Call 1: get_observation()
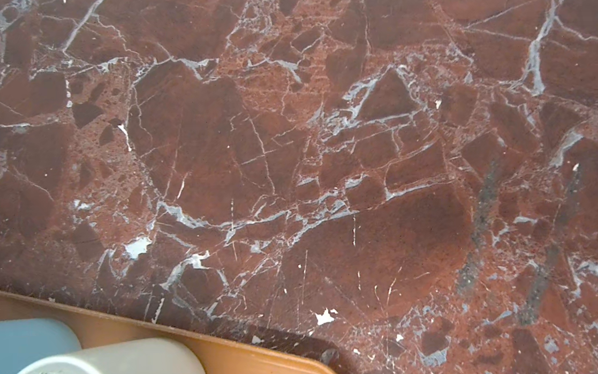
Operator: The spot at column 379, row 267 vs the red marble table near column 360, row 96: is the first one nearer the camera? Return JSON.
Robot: {"value": true}
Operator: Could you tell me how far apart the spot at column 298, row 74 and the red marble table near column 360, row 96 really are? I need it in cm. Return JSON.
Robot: {"value_cm": 5.6}
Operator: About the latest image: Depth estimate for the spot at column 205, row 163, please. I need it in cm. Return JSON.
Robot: {"value_cm": 30.5}
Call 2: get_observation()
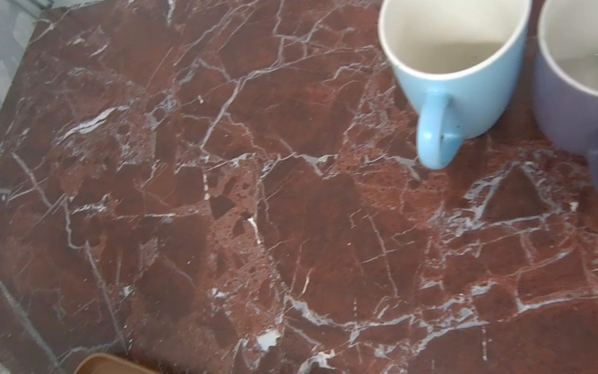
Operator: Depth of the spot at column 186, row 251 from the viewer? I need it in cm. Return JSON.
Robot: {"value_cm": 37.5}
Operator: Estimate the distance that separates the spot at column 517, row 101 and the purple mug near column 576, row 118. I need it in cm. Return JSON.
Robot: {"value_cm": 7.9}
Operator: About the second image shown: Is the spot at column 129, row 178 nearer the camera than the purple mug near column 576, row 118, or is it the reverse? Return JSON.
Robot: {"value": "purple mug near column 576, row 118"}
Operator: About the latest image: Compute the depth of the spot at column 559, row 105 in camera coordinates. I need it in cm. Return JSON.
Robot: {"value_cm": 19.0}
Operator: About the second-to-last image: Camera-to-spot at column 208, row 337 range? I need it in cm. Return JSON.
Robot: {"value_cm": 25.3}
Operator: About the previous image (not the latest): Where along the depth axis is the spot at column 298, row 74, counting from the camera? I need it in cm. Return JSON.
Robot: {"value_cm": 30.0}
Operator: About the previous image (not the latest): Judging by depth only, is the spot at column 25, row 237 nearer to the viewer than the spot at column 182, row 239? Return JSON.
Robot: {"value": false}
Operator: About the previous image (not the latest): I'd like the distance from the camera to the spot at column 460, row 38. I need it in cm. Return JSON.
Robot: {"value_cm": 26.4}
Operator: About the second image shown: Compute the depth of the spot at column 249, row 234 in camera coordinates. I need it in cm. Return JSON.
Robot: {"value_cm": 34.6}
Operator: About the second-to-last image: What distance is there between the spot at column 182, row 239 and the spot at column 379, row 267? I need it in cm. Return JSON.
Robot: {"value_cm": 15.2}
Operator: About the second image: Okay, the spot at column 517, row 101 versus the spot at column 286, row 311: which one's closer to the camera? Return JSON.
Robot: {"value": "spot at column 517, row 101"}
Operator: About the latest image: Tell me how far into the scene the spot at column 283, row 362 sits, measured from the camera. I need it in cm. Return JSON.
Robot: {"value_cm": 29.2}
